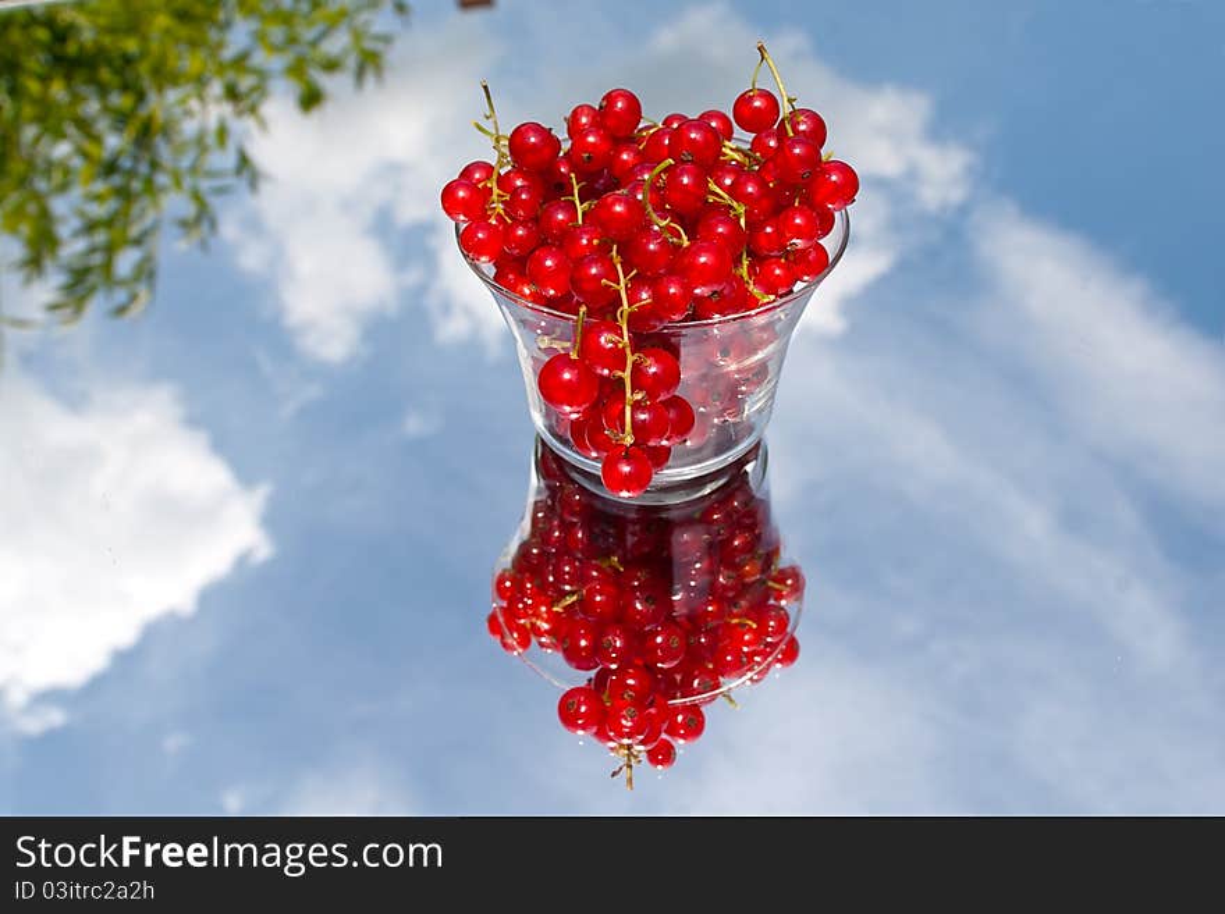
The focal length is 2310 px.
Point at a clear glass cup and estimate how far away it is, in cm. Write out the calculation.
Pixel: (706, 374)
Opposite edges: (528, 391), (781, 363)
Span in pixels = √((781 − 528)² + (391 − 363)²) = 255 px
Actual span ≈ 4.9 cm
Distance from the camera = focal length × actual span / span in pixels = 2310 × 4.9 / 255 = 44.4 cm
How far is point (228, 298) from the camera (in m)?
0.515
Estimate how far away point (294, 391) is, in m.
0.490
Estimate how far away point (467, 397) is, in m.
0.489
